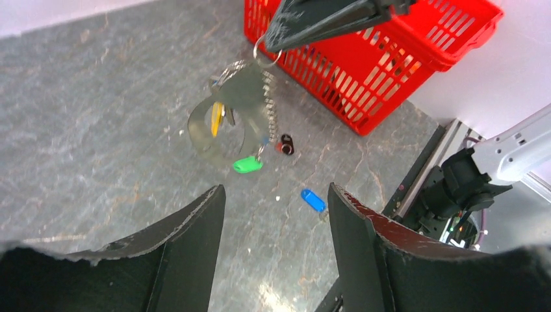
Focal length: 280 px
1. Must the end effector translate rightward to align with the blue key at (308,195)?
yes
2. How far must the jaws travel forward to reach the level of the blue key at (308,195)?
about 177 millimeters
